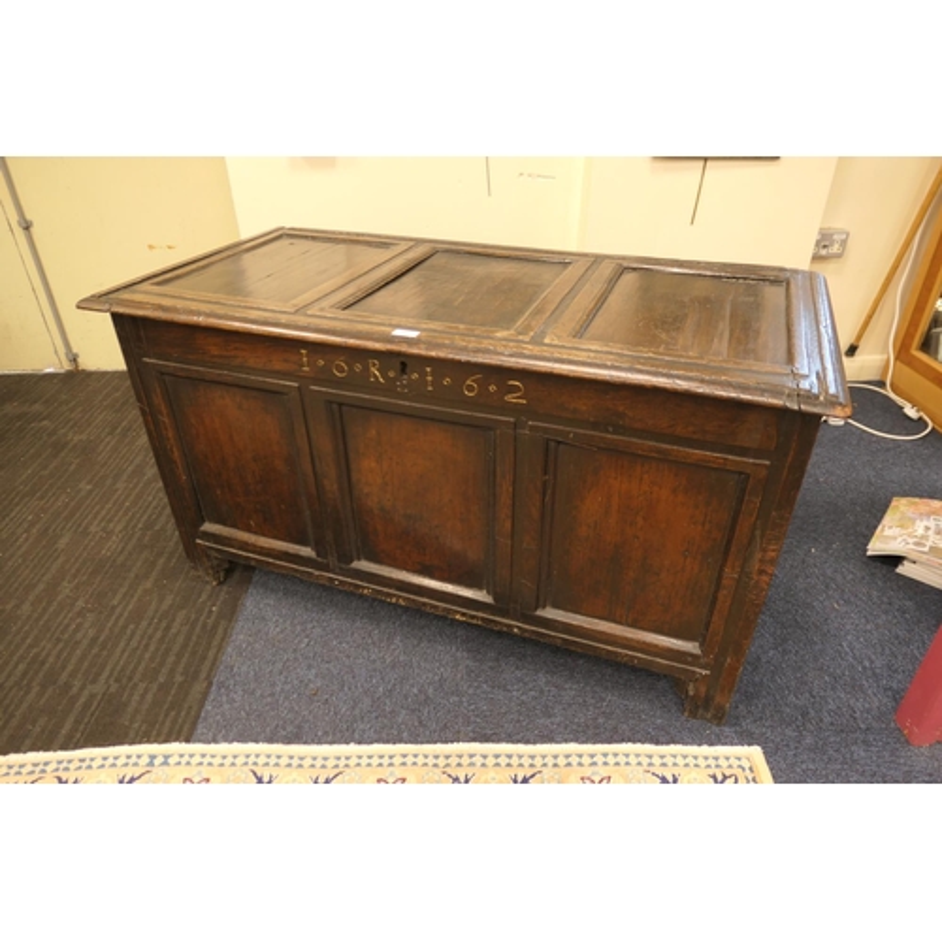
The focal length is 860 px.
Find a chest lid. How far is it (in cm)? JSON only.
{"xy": [520, 313], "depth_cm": 134.6}
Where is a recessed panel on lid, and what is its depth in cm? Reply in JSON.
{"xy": [279, 268], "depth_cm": 156.0}
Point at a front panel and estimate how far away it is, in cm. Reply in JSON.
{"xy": [641, 539], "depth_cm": 131.4}
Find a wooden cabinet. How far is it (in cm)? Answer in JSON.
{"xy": [492, 434], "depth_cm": 130.6}
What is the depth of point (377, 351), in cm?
128.3
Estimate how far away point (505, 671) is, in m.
1.54
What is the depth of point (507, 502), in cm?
135.2
